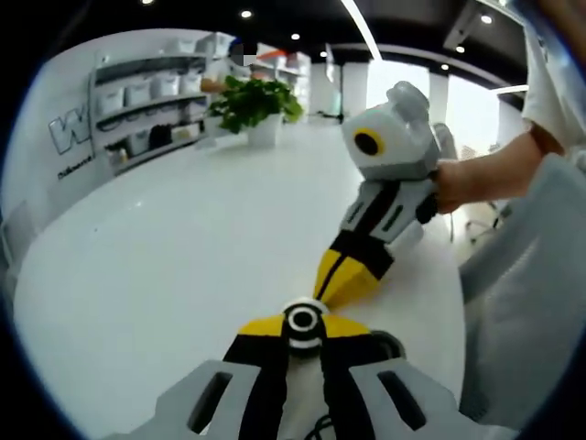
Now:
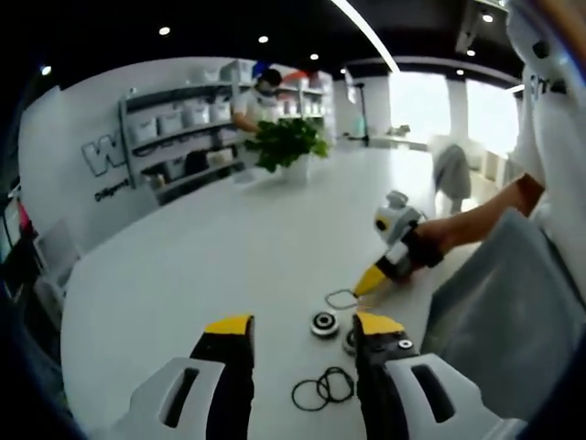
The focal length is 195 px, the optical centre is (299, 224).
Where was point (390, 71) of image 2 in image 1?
[372, 58]
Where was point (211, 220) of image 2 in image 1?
[158, 183]
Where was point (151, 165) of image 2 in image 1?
[115, 140]
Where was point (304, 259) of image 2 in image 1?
[266, 221]
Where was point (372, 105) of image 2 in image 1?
[349, 89]
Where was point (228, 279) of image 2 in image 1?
[157, 249]
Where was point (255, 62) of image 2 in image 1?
[233, 38]
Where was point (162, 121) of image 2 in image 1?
[129, 92]
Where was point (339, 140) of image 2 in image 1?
[312, 117]
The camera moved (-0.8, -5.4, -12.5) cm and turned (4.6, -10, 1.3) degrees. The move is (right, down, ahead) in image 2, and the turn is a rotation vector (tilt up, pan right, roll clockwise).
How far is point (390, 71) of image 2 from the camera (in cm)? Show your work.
Match in image 1: (372, 58)
Lens distortion: too large to triangulate
Depth ≈ 348.1 cm
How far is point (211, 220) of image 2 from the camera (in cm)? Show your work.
Match in image 1: (158, 183)
Lens distortion: too large to triangulate
Depth ≈ 63.1 cm
